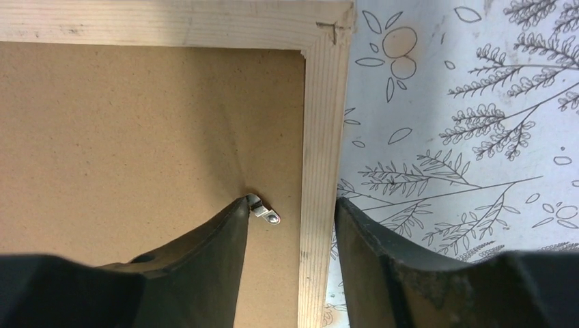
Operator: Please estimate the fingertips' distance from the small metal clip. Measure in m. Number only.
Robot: 0.016
